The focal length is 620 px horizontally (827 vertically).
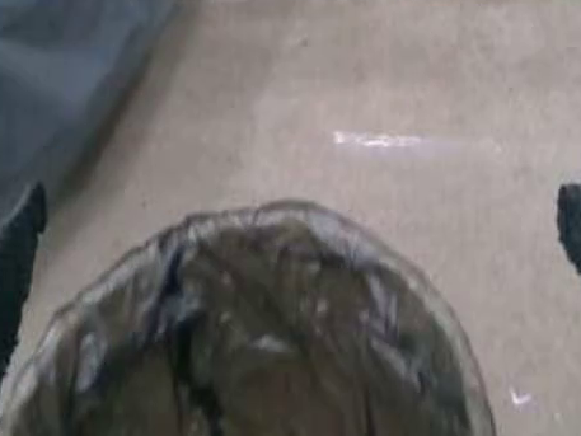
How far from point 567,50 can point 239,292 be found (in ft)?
2.587

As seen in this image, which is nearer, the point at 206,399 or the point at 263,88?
the point at 206,399

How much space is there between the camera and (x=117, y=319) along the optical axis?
1.308 ft

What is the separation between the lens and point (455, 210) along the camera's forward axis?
2.610ft

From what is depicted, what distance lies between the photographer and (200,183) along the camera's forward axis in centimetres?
90.3

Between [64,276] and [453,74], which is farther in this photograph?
[453,74]

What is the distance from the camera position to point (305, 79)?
41.56 inches

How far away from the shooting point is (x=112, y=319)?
1.301 feet

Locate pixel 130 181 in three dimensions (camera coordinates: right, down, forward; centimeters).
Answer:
(-24.7, -4.2, 93.1)

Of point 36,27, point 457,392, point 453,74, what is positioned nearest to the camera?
point 457,392

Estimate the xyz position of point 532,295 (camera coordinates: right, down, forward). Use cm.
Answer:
(25.8, 6.2, 69.1)

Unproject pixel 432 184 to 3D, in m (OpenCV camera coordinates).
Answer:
(0.185, -0.033, 0.835)

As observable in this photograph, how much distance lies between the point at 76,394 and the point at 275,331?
0.140 m

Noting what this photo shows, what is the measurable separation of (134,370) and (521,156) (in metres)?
0.615

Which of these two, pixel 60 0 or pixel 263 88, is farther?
pixel 263 88

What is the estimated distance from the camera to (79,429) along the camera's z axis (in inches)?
15.20

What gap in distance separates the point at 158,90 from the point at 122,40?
0.443 ft

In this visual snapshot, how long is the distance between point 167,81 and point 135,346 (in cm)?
75.9

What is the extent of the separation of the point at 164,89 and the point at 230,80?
0.122 metres

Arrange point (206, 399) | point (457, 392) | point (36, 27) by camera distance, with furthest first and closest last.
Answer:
point (36, 27), point (206, 399), point (457, 392)

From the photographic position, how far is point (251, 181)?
2.923 ft

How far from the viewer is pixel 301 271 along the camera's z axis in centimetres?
42.0

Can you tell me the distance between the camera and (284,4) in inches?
49.92
